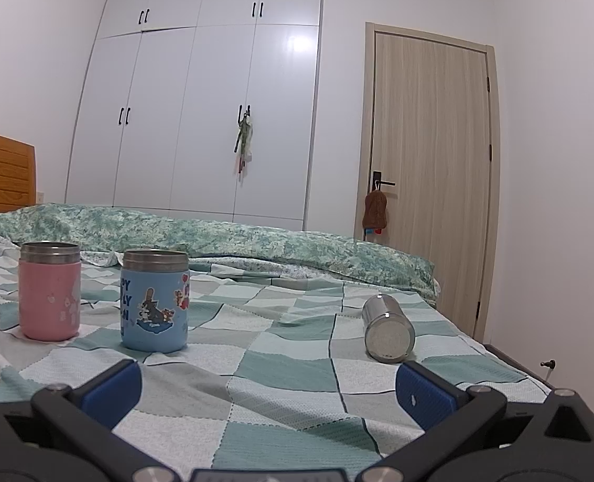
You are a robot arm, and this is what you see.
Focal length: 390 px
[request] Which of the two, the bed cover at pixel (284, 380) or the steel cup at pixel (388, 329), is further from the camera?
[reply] The steel cup
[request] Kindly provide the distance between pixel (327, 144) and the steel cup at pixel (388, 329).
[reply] Roughly 6.7ft
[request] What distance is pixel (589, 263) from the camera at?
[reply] Roughly 4.5ft
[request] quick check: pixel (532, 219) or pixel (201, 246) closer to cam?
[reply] Pixel (201, 246)
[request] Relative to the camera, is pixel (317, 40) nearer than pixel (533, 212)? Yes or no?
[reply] No
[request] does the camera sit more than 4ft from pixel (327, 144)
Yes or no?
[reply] Yes
